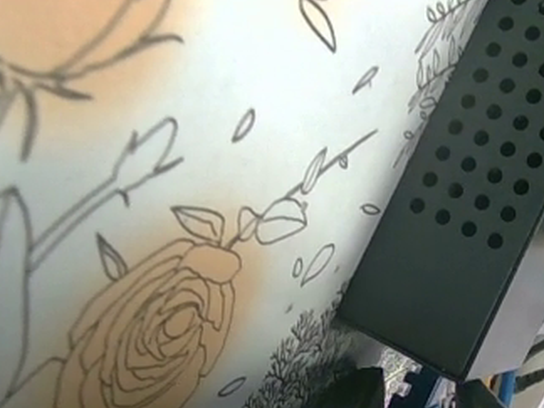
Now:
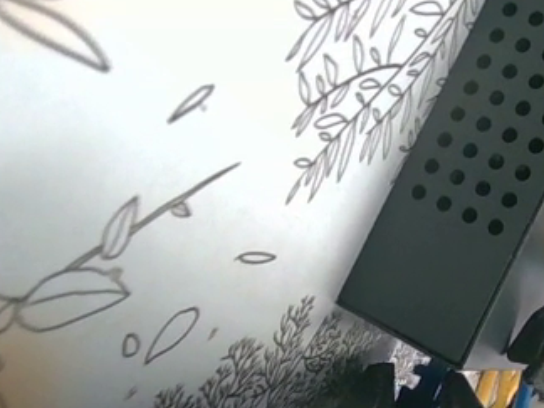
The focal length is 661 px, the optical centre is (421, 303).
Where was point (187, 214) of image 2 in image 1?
[346, 166]
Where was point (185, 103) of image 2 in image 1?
[362, 79]
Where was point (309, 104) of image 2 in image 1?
[420, 88]
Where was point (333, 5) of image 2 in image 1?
[445, 12]
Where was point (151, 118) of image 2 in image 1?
[344, 89]
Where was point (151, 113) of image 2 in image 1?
[345, 85]
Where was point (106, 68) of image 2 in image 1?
[334, 50]
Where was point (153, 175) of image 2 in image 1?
[335, 133]
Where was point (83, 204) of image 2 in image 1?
[302, 148]
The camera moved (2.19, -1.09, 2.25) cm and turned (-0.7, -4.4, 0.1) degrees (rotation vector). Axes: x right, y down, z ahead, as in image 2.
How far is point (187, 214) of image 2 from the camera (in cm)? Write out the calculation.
In image 1: (346, 166)
Lens distortion: small
With the camera's turn undone = (346, 166) rotated by (0.7, 4.4, -0.1) degrees = (397, 158)
Parallax in x = 397 - 187 = 210 px
Pixels from centre = 397 - 421 = -24 px
Depth = (focal length * move right - pixels from centre * move ahead) / parallax = (661 * 2.19 - (-24) * 2.25) / 210 = (1447.59 - (-54)) / 210 = 1501.59 / 210 = 7.2 cm
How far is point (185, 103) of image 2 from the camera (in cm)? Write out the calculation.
In image 1: (362, 79)
Lens distortion: small
With the camera's turn undone = (362, 79) rotated by (0.7, 4.4, -0.1) degrees = (412, 71)
Parallax in x = 412 - 185 = 227 px
Pixels from centre = 412 - 421 = -9 px
Depth = (focal length * move right - pixels from centre * move ahead) / parallax = (661 * 2.19 - (-9) * 2.25) / 227 = (1447.59 - (-20.25)) / 227 = 1467.84 / 227 = 6.5 cm
